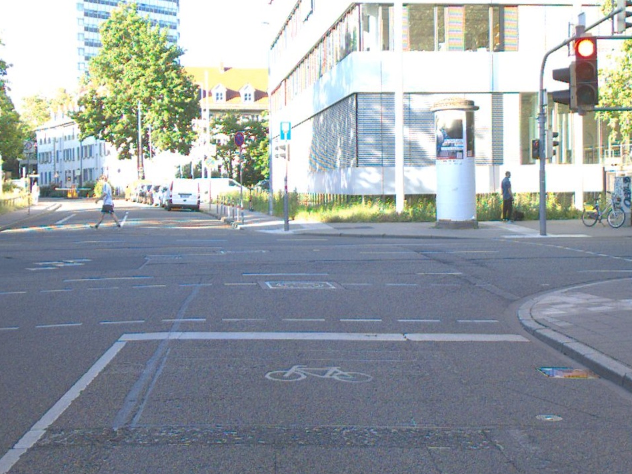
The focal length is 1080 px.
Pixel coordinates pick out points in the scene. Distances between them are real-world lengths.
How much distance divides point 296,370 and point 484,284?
8.17 m

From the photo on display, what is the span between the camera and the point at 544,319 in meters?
12.7

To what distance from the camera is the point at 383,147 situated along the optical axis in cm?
4711

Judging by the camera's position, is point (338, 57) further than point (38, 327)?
Yes

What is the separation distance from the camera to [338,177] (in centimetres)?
5276

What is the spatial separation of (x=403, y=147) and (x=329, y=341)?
32751 mm

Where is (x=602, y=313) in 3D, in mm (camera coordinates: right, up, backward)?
(3393, -861, -12761)

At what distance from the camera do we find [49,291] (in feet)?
54.2

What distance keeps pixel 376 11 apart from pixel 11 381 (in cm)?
4050

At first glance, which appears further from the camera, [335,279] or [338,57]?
[338,57]

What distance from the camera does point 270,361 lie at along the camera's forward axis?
964 centimetres

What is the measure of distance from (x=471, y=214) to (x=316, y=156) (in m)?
26.4

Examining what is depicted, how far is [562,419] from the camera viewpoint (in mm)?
7388

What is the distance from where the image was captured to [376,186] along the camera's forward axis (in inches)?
1850

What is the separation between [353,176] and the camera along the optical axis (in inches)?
1881

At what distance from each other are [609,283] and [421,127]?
3115 centimetres

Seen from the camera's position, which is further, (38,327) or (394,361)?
(38,327)

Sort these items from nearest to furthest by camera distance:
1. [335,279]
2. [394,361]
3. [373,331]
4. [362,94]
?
1. [394,361]
2. [373,331]
3. [335,279]
4. [362,94]

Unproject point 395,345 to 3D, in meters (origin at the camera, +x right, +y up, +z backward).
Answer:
(0.79, -1.03, -10.80)

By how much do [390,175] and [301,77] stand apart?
25.6 meters

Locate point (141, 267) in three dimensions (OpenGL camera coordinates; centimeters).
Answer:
(-329, -54, -2036)

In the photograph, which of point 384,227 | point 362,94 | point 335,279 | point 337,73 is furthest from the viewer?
point 337,73

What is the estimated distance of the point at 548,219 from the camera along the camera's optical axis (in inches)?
1560
